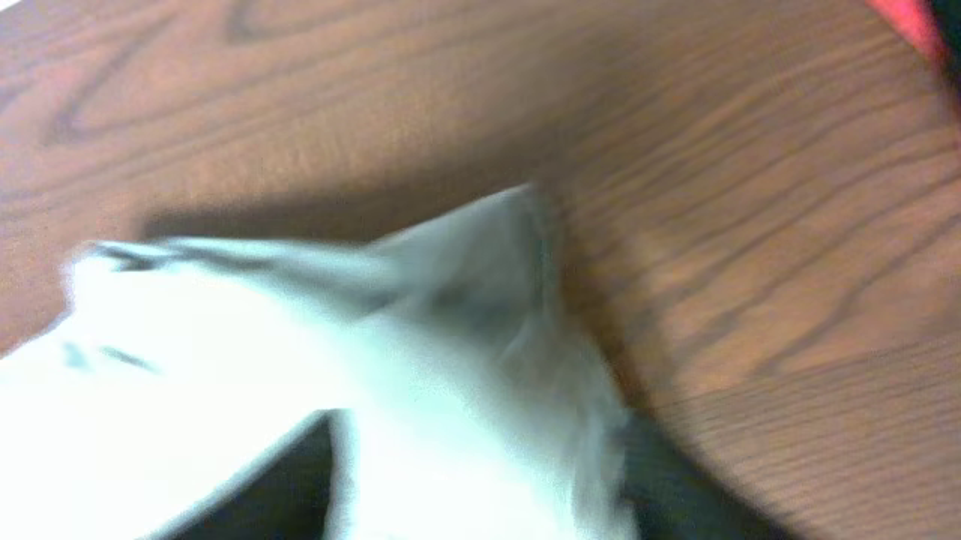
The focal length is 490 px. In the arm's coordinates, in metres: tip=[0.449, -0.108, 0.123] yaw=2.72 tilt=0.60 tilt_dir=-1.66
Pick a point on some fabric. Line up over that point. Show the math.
Fabric: pixel (221, 338)
Going straight down, the gripper lands at: (538, 383)
Gap right in the image ≈ -0.164 m
Gap up in the image ≈ 0.019 m
Image right, in the arm's axes = (cos(yaw), sin(yaw)) = (cos(2.72), sin(2.72)) = (-0.912, 0.409)
Image up, in the arm's axes = (-sin(yaw), cos(yaw)) = (-0.409, -0.912)
Move = gap right × image right + gap up × image up = -0.164 × (-0.912, 0.409) + 0.019 × (-0.409, -0.912) = (0.142, -0.084) m
New position = tip + move = (0.449, -0.108) + (0.142, -0.084) = (0.591, -0.192) m
Distance to move = √(0.142² + (-0.084)²) = 0.165 m
Lined up before moving (within 0.02 m)? 0.165 ≥ 0.02, so no
